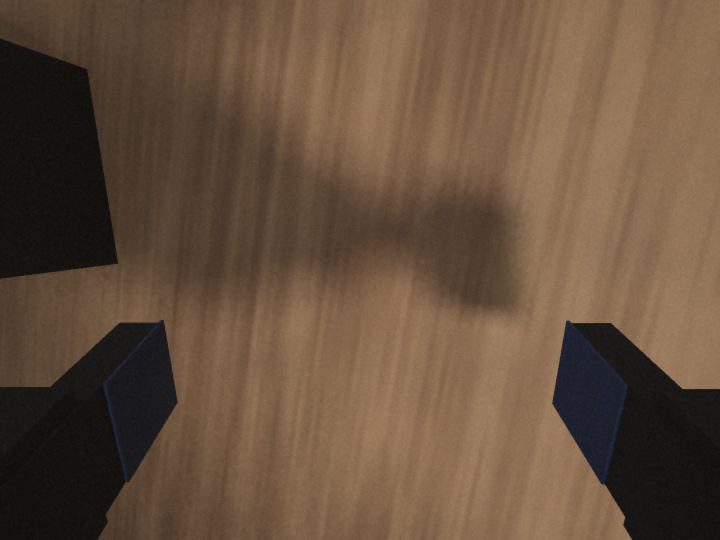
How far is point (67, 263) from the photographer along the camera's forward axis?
168mm

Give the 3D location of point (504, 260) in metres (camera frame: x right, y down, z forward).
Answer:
(0.046, -0.003, 0.147)

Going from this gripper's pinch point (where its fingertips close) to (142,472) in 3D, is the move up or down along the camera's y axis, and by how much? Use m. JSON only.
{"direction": "down", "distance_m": 0.065}

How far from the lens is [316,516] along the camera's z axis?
0.581 ft

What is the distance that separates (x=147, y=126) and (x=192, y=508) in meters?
0.156

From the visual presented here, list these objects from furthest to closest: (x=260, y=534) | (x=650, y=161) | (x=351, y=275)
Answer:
(x=260, y=534) → (x=351, y=275) → (x=650, y=161)

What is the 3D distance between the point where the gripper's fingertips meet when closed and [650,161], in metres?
0.100

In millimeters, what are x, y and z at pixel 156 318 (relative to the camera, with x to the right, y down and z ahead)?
(-83, 20, 188)

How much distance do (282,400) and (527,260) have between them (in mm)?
102

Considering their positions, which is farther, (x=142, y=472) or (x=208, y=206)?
(x=142, y=472)

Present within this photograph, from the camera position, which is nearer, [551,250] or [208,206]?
[551,250]

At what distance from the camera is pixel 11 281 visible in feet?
0.684

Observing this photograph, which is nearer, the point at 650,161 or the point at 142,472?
the point at 650,161

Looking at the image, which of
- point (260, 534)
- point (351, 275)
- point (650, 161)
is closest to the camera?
point (650, 161)

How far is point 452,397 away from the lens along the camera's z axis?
15.7 cm

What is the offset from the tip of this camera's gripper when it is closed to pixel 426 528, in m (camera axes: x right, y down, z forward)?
(0.023, 0.070, 0.055)

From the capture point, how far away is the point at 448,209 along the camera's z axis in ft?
0.492

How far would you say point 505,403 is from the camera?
0.152 m

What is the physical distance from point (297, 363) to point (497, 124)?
4.22 inches

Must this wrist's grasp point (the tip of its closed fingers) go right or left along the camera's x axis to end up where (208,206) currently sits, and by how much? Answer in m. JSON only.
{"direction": "left", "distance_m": 0.058}

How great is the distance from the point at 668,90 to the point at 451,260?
0.251 ft

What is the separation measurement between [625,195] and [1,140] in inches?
7.66

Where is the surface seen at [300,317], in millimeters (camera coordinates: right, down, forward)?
(-22, 17, 169)

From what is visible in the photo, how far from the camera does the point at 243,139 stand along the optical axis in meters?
0.168

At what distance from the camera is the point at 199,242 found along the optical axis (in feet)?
0.584

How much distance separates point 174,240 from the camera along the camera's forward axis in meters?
0.181

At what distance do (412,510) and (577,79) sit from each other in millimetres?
151
